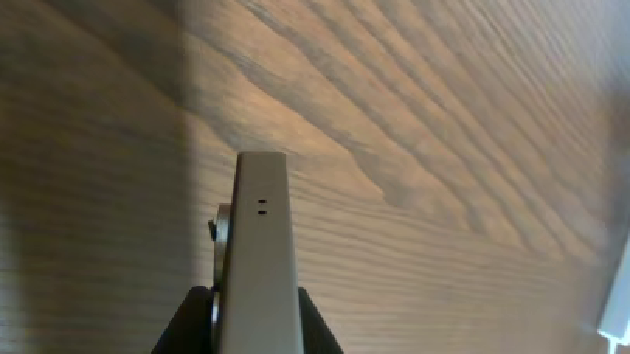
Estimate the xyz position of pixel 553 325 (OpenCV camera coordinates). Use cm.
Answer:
(19.6, 12.2, 45.7)

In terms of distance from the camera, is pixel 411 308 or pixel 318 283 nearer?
pixel 318 283

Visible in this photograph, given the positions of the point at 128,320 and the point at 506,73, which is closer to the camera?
the point at 128,320

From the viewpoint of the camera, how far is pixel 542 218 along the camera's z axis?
0.368m

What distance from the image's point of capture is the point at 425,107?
0.217 m

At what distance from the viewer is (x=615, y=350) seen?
65.2cm

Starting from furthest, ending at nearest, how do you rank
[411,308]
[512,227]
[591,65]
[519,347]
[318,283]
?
[519,347] → [591,65] → [512,227] → [411,308] → [318,283]

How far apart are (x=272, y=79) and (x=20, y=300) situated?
0.088 metres

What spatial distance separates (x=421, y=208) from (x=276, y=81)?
112mm

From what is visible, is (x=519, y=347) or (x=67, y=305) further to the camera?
(x=519, y=347)

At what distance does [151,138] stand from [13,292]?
47 millimetres

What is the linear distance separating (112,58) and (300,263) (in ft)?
0.330

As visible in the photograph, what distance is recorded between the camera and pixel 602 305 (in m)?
0.585

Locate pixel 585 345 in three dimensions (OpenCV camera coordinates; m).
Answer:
(0.277, 0.173, 0.573)

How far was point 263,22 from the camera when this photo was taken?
0.140 metres

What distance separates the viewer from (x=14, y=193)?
0.102 metres

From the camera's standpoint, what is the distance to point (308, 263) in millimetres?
185

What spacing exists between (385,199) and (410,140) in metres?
0.027

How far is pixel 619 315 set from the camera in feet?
1.918

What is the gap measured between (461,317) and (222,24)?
236mm

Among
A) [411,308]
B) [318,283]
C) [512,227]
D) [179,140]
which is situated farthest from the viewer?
[512,227]

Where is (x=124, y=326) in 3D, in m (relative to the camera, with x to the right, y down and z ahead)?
(-0.051, 0.040, 0.133)

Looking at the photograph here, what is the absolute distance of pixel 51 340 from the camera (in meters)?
0.118
